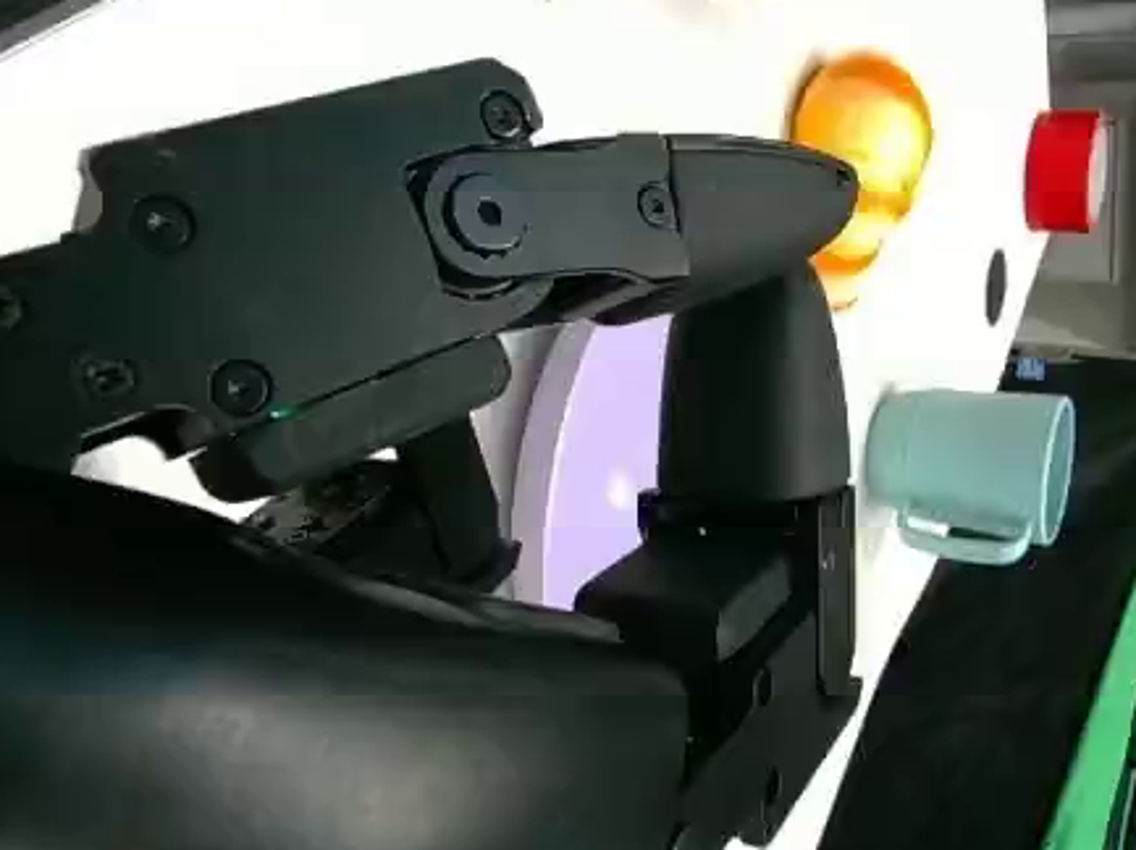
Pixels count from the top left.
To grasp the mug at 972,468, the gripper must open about 112 millimeters.
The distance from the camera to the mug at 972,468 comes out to 522 millimeters.
